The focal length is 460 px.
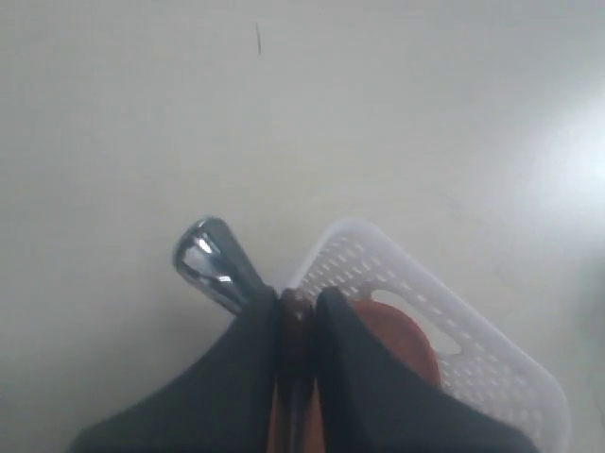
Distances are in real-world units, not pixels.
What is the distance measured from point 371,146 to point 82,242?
0.19 m

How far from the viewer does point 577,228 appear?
40.4cm

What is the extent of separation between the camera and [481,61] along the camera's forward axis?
1.356 ft

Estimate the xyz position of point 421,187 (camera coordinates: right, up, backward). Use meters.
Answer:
(0.086, 0.013, -0.336)

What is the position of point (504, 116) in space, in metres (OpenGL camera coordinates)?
(0.175, 0.077, -0.404)

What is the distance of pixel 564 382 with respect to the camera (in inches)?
13.48

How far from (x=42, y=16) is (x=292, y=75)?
14.7 cm

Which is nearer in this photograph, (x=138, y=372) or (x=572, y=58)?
(x=138, y=372)

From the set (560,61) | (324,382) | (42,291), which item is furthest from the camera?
(560,61)

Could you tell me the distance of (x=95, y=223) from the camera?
0.757ft

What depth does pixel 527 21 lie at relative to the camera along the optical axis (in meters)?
0.47

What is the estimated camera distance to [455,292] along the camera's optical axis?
321 millimetres

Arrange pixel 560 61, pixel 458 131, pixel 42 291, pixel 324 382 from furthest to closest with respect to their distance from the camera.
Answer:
pixel 560 61
pixel 458 131
pixel 42 291
pixel 324 382

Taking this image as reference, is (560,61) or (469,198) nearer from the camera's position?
(469,198)

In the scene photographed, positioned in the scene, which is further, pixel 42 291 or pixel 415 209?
pixel 415 209

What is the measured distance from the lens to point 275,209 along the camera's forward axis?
0.910 ft

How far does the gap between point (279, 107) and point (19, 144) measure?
0.480 feet

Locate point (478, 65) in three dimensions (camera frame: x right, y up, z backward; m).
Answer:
(0.155, 0.122, -0.409)

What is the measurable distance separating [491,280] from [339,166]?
0.14 metres

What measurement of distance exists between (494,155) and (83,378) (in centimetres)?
33.1

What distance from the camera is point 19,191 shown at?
22.0cm

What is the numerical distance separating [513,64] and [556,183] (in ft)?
0.38

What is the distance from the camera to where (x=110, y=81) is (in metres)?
0.26
